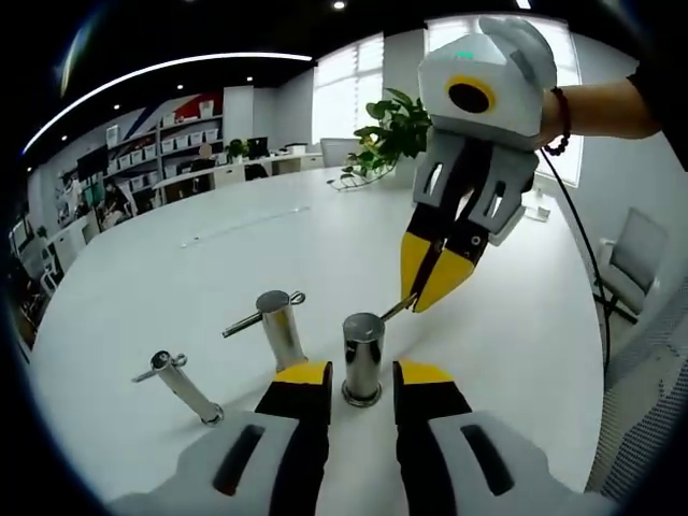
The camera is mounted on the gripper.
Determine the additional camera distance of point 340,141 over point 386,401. 147.2 centimeters
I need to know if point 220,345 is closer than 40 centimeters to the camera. yes
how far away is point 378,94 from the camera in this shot 261.2 centimeters
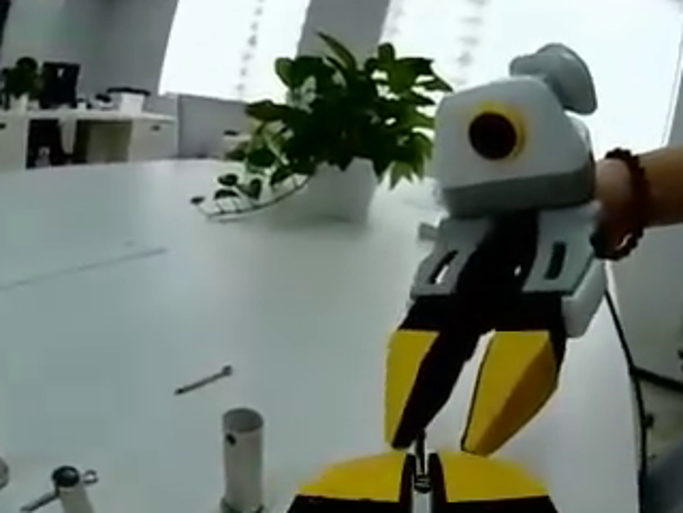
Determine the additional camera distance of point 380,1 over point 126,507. 240.8 centimeters
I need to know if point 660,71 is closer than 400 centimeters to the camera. yes
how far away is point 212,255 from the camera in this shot 57.7 centimeters
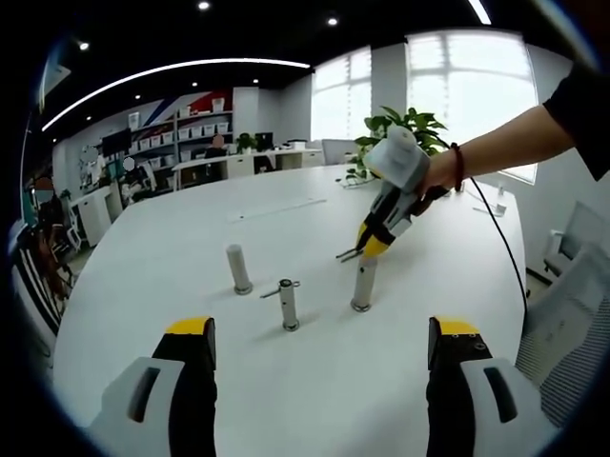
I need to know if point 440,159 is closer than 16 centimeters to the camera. no
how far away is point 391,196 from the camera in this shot 29.0 centimeters
